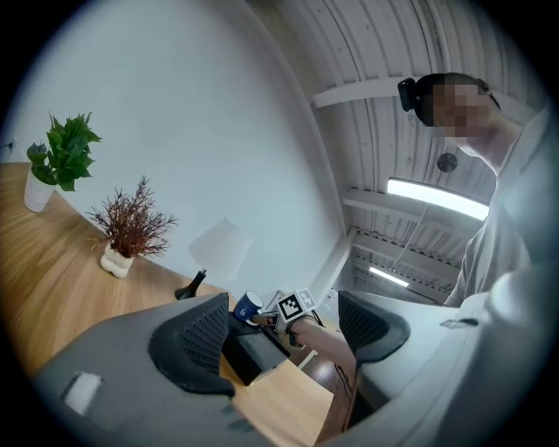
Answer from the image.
[request] Does the gap between the lens and the blue cup exceed 0.7 m?
[reply] no
